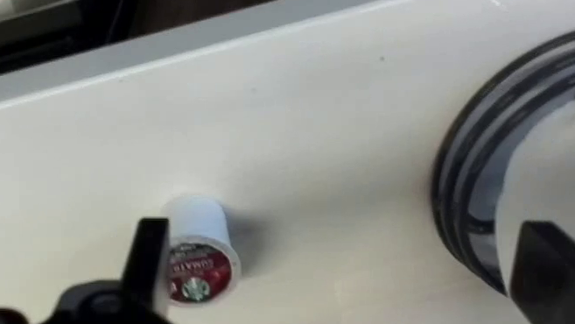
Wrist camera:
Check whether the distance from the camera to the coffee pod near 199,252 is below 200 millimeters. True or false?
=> False
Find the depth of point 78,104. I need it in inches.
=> The distance between the lens and point 78,104 is 12.0 inches.
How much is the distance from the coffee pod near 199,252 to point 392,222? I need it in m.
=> The direct distance between the coffee pod near 199,252 and point 392,222 works out to 0.118 meters.
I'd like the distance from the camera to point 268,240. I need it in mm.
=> In this image, the depth of point 268,240 is roughly 361 millimeters.
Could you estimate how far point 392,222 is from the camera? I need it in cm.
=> Relative to the camera, point 392,222 sits at a depth of 36.4 centimeters.
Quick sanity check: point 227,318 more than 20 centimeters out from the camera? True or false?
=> True
